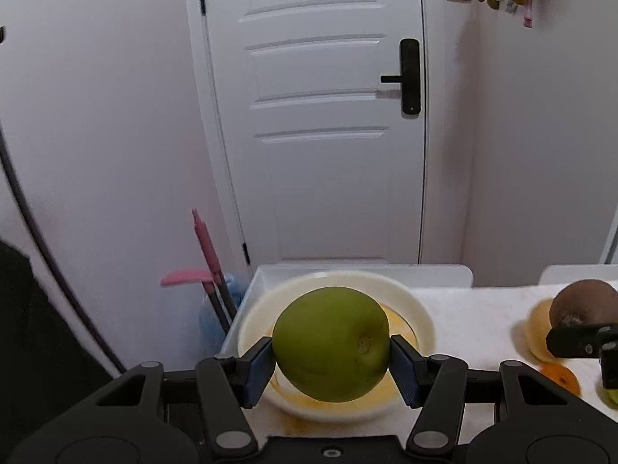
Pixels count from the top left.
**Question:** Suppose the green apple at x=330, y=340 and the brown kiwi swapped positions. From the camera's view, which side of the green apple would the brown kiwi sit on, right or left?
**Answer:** left

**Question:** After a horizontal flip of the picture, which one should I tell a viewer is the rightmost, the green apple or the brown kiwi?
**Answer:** the green apple

